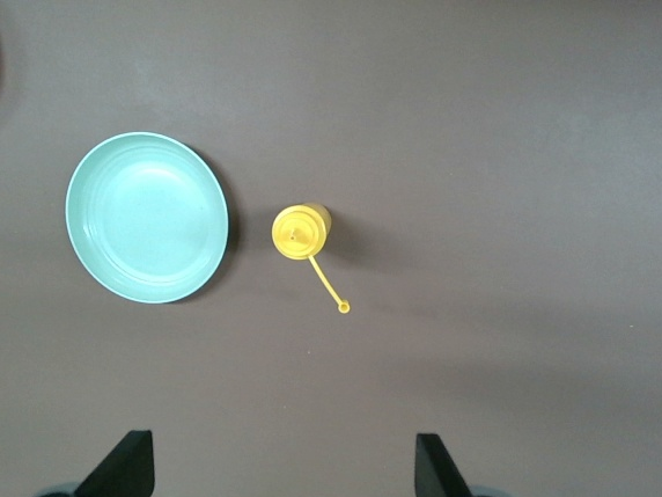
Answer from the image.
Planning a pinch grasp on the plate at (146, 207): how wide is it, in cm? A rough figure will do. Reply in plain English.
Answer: Something like 20 cm.
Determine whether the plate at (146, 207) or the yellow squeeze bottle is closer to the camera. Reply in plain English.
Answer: It looks like the yellow squeeze bottle is nearer.
